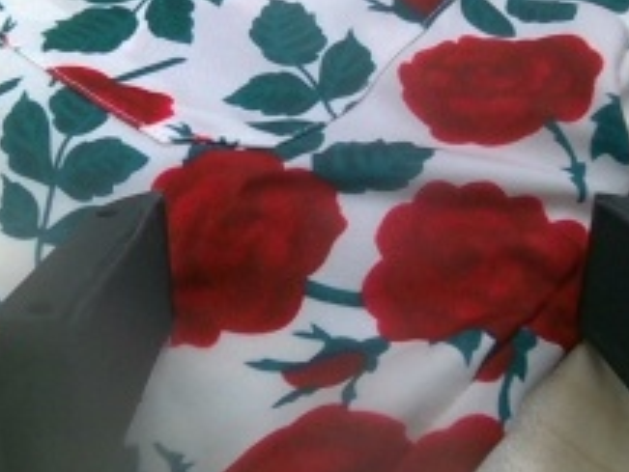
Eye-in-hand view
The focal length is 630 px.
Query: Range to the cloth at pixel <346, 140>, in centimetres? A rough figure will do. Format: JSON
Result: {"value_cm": 11}
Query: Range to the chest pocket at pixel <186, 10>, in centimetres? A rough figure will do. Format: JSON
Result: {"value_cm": 14}
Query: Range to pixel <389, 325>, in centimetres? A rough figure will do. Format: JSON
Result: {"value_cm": 10}
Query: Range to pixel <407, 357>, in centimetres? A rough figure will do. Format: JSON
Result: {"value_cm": 10}
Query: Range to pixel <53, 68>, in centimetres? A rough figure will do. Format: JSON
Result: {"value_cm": 13}
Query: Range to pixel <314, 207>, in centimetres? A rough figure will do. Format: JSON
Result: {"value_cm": 11}
